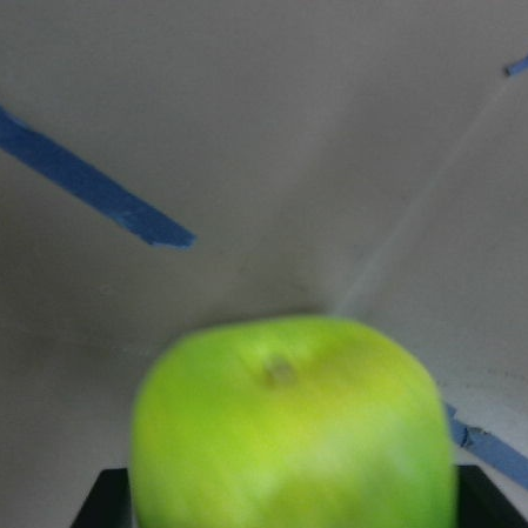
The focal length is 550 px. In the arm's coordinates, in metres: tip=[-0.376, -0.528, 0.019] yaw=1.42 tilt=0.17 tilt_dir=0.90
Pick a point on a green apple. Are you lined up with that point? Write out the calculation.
Green apple: at (293, 453)
Where the gripper would land: (286, 479)
Offset right in the picture ~ -0.001 m
Offset up in the picture ~ 0.016 m
Picture right, in the arm's axes = (cos(yaw), sin(yaw)) = (cos(1.42), sin(1.42)) = (0.150, 0.989)
Picture up, in the arm's axes = (-sin(yaw), cos(yaw)) = (-0.989, 0.150)
Move = offset right * picture right + offset up * picture up = -0.001 * (0.150, 0.989) + 0.016 * (-0.989, 0.150) = (-0.016, 0.001) m
New position = tip + move = (-0.376, -0.528) + (-0.016, 0.001) = (-0.392, -0.527) m
Distance to move = sqrt((-0.016)**2 + 0.001**2) = 0.016 m
Lined up (within 0.02 m)? 0.016 < 0.02, so yes
